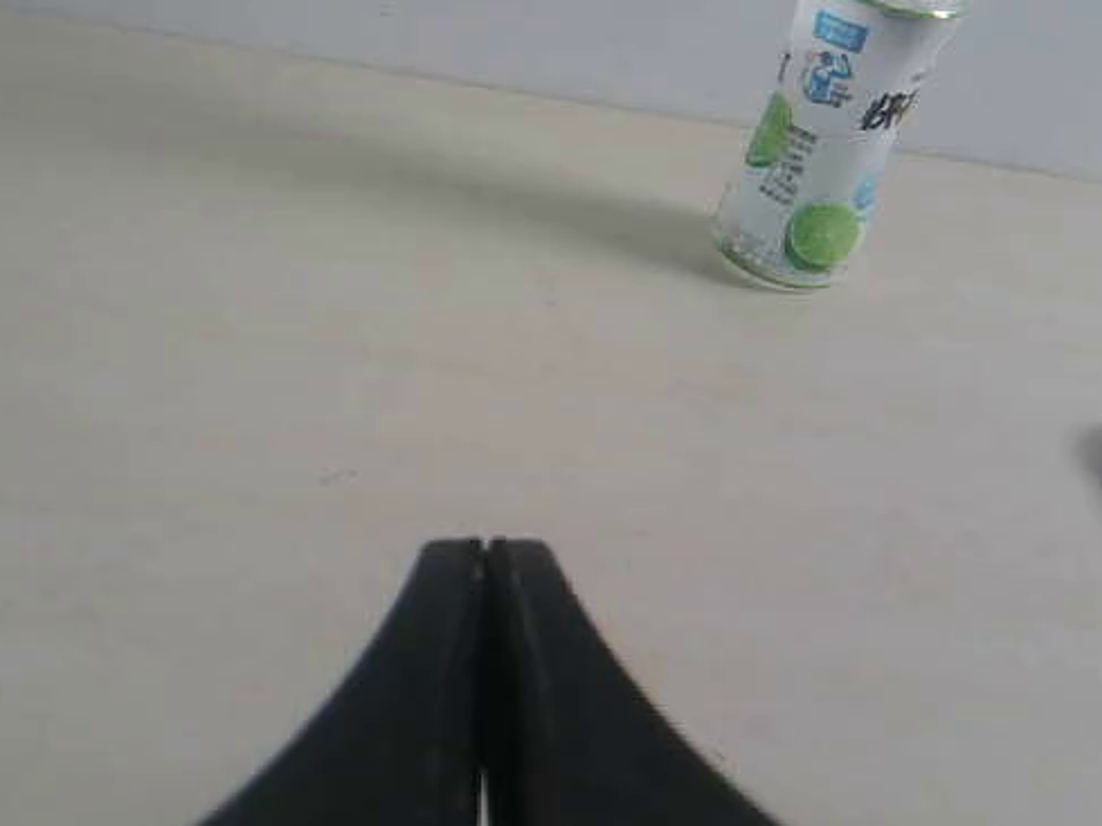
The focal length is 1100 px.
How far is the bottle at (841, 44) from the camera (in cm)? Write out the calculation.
True size: about 6.3 cm
Edges: (791, 22), (924, 82)
Size in the image = sqrt((924 - 791)^2 + (82 - 22)^2) = 146 px
Distance = focal length * true size / size in the image = 1100 * 6.3 / 146 = 47.5 cm
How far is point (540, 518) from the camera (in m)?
0.380
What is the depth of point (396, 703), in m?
0.084
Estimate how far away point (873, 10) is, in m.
0.455
